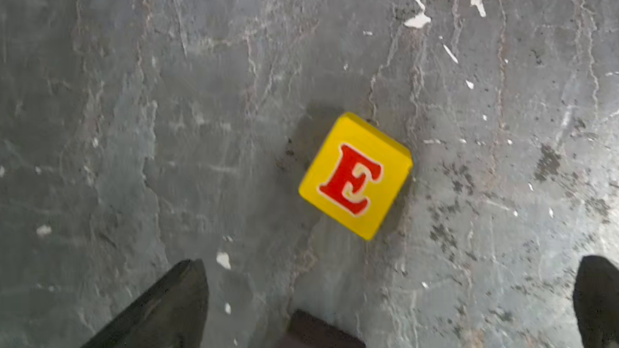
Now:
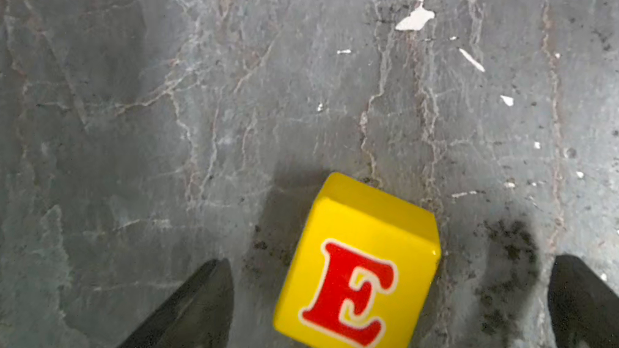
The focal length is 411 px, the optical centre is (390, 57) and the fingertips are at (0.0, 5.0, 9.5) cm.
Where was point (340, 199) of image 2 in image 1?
[353, 120]
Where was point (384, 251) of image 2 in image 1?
[376, 156]
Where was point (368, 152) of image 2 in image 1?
[372, 102]
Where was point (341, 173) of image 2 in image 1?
[353, 112]
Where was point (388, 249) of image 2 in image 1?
[379, 155]
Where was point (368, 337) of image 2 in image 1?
[358, 209]
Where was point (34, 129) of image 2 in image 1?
[149, 46]
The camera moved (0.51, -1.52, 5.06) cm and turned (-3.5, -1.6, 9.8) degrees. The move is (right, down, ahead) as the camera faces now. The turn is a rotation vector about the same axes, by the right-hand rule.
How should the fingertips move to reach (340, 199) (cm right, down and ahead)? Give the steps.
Same point in image 1: (353, 120)
Lens distortion: small
Corrected for the turn = (353, 120) rotated by (3.5, 1.6, -9.8) degrees = (374, 99)
Shift in y = 99 - 199 = -100 px
Pixels from centre = 99 - 57 = 42 px
Depth = (focal length · move down - pixels from centre · move ahead) / shift = (411 · (-1.52) - 42 · 5.06) / (-100) = (-624.72 - 212.52) / (-100) = -837.24 / (-100) = 8.4 cm
Right of the camera ≈ -1.0 cm
Down from the camera ≈ 2.7 cm
From the fingertips = (right, down, depth) - fingertips = (-1.0, 2.7, 8.4) - (0.0, 5.0, 9.5) = (-1.0, -2.3, -1.1) cm
Between the fingers? no
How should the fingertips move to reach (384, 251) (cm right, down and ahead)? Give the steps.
Same point in image 1: (376, 156)
Lens distortion: small
Corrected for the turn = (376, 156) rotated by (3.5, 1.6, -9.8) degrees = (402, 130)
Shift in y = 130 - 251 = -121 px
Pixels from centre = 130 - 57 = 73 px
Depth = (focal length · move down - pixels from centre · move ahead) / shift = (411 · (-1.52) - 73 · 5.06) / (-121) = (-624.72 - 369.38) / (-121) = -994.1 / (-121) = 8.2 cm
Right of the camera ≈ -0.1 cm
Down from the camera ≈ 3.6 cm
From the fingertips = (right, down, depth) - fingertips = (-0.1, 3.6, 8.2) - (0.0, 5.0, 9.5) = (-0.1, -1.4, -1.3) cm
Between the fingers? no
